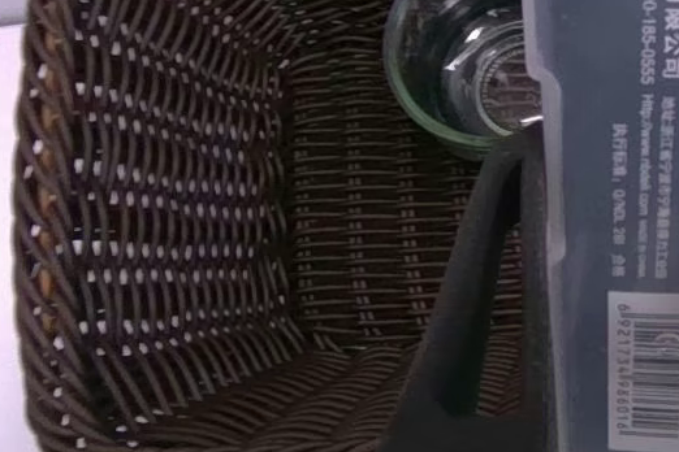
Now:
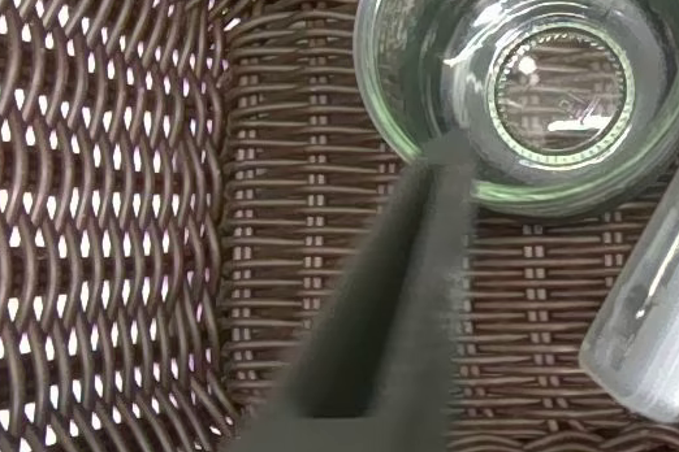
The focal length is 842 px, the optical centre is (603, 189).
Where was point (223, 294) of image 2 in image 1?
[290, 254]
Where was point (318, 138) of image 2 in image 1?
[353, 137]
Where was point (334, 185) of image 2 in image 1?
[367, 169]
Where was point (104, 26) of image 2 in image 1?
[204, 64]
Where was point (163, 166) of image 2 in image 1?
[245, 162]
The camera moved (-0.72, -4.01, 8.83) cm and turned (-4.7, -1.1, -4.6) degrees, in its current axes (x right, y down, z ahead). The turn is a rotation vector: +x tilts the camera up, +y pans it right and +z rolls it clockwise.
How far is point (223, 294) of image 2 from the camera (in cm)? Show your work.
Match in image 1: (290, 254)
Lens distortion: small
Corrected for the turn = (290, 254) rotated by (4.7, 1.1, 4.6) degrees = (307, 160)
Disparity in y = 160 - 294 = -134 px
Pixels from centre = 160 - 189 = -29 px
Depth = (focal length * move down - pixels from centre * move ahead) / disparity = (842 * (-4.01) - (-29) * 8.83) / (-134) = (-3376.42 - (-256.07)) / (-134) = -3120.35 / (-134) = 23.3 cm
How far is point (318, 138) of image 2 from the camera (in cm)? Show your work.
Match in image 1: (353, 137)
Lens distortion: small
Corrected for the turn = (353, 137) rotated by (4.7, 1.1, 4.6) degrees = (376, 48)
Disparity in y = 48 - 138 = -90 px
Pixels from centre = 48 - 189 = -141 px
Depth = (focal length * move down - pixels from centre * move ahead) / disparity = (842 * (-4.01) - (-141) * 8.83) / (-90) = (-3376.42 - (-1245.03)) / (-90) = -2131.39 / (-90) = 23.7 cm
